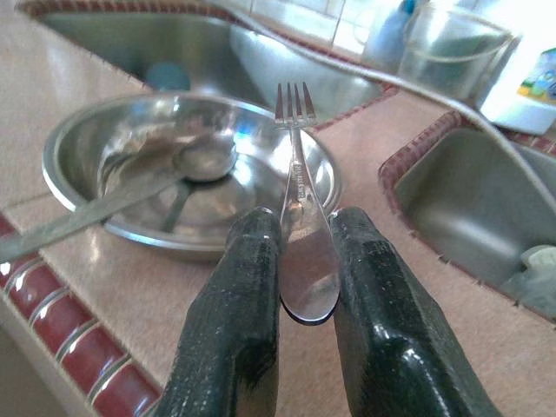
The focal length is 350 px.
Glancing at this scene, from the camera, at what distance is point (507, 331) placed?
6.50 inches

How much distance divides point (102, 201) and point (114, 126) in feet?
0.173

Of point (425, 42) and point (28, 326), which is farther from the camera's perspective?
point (425, 42)

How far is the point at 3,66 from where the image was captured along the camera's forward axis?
10.89 inches

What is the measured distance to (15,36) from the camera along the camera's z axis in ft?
1.080

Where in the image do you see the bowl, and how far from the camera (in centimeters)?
(79,156), 17.2 centimeters

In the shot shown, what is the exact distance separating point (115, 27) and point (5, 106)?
1.115 feet

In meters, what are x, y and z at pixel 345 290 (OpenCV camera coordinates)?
(0.014, 0.019, 0.074)

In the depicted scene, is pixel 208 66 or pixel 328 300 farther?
pixel 208 66

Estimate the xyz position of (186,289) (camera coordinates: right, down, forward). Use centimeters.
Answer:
(-3.9, 3.7, 14.8)

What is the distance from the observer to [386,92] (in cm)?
43.4

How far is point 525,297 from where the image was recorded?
0.379 metres

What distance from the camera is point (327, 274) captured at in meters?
0.084

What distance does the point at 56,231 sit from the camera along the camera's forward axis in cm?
15.6

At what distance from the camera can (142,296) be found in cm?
14.1

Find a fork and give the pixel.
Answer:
(295, 186)

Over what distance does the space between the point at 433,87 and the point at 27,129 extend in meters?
0.419

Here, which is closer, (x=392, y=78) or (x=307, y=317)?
(x=307, y=317)

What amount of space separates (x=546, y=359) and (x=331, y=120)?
238 mm
